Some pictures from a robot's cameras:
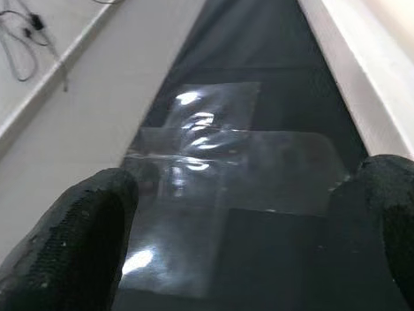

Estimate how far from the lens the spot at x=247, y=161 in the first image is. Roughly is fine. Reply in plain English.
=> I'd estimate 8 inches.
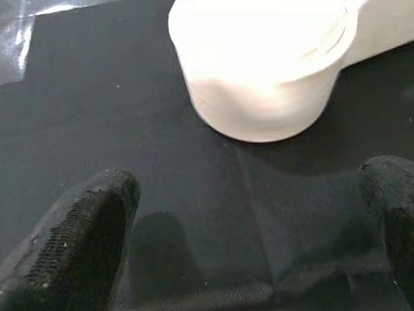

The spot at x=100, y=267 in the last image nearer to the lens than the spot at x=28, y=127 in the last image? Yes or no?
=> yes
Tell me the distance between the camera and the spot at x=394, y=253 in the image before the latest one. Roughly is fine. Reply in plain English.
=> The depth is 3 inches.
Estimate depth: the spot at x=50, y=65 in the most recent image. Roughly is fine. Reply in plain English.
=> The depth is 7 inches.
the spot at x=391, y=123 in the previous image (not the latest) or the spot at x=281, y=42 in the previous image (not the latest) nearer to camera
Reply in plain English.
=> The spot at x=391, y=123 in the previous image (not the latest) is closer.
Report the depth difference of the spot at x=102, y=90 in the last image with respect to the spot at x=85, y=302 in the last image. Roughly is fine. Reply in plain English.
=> 3 inches farther.
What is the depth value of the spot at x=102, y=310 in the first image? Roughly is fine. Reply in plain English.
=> Roughly 3 inches.
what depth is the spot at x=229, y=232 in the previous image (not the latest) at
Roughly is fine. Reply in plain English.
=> That's 7 inches.
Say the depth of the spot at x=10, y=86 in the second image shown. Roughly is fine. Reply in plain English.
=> Somewhere near 6 inches.
